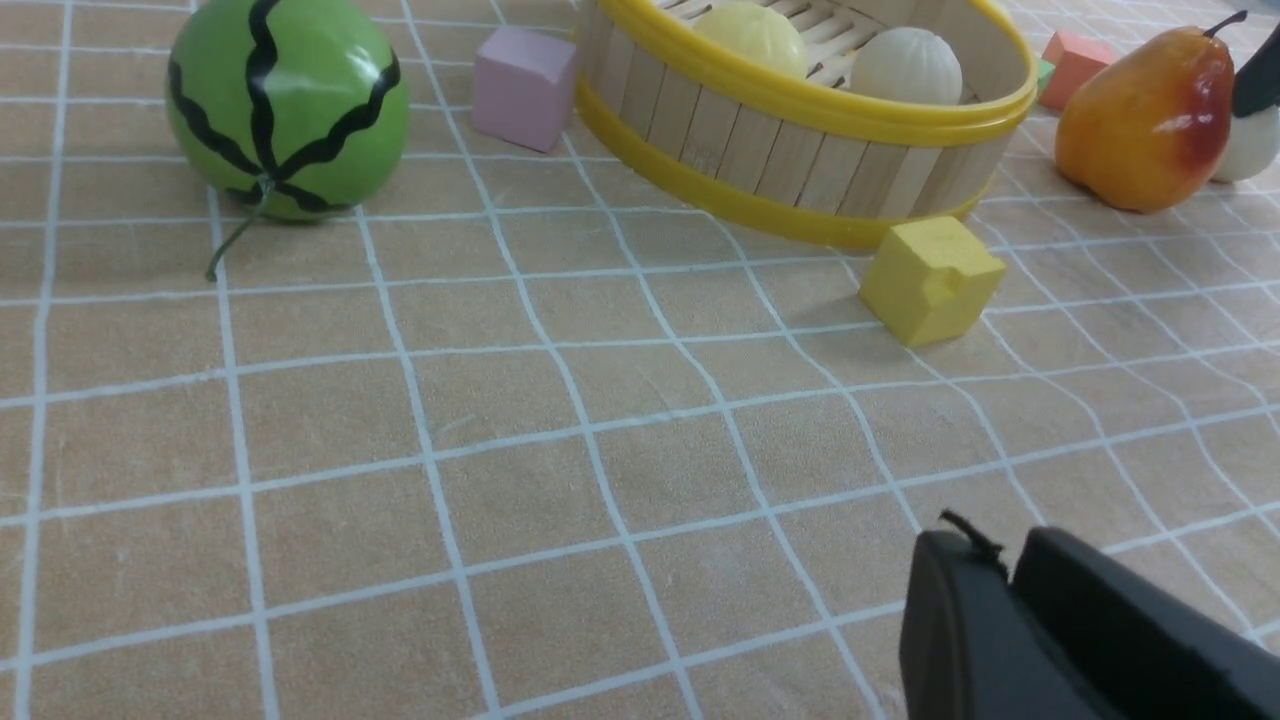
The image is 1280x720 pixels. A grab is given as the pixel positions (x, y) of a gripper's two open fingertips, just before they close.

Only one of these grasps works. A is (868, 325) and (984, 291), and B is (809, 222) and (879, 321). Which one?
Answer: A

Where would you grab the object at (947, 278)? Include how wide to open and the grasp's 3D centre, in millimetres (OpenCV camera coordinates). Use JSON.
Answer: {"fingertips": [[861, 314], [1005, 318]], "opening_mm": 66, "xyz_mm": [112, -21, 348]}

